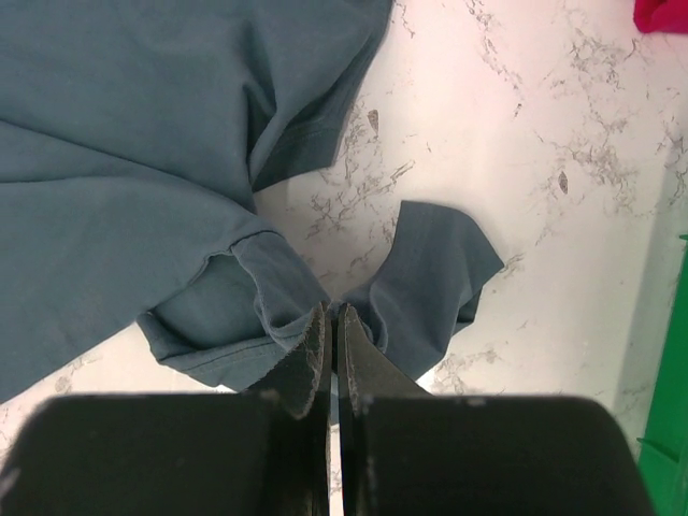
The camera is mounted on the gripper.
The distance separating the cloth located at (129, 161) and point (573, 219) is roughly 29.4 centimetres.
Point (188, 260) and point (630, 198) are 28.0 centimetres apart.
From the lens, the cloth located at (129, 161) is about 28.2 centimetres away.
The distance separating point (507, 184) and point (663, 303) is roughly 12.2 centimetres.
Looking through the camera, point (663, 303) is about 26.0 centimetres away.
